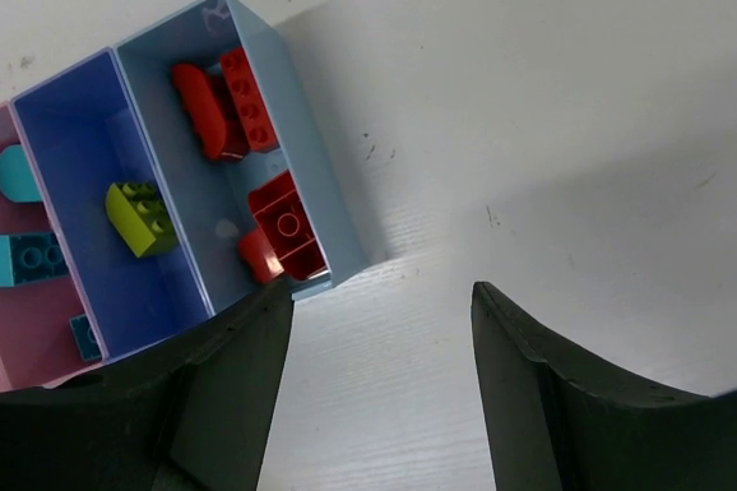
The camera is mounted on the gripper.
- Robot self-check: advance 100mm in gripper direction; still short of the narrow pink bin at pixel x=28, y=350?
A. Yes
B. No
- B.
- Determine if the end blue bin at pixel x=204, y=193 is positioned left of the end effector.
A. No
B. Yes
- B.
- does the tool need to go right to center on the narrow pink bin at pixel x=28, y=350
A. No
B. Yes
- A.
- Moving forward 78mm along where it's aimed, does the hand stay short of the end blue bin at pixel x=204, y=193?
A. No
B. Yes
- B.
- Operator check: the yellow-green brick left or right of TCP?
A. left
B. right
- A.
- How far is it, along the gripper's heading, from the fingertips to the yellow-green brick?
A. 65mm
B. 32mm
C. 129mm
D. 16mm
- C.
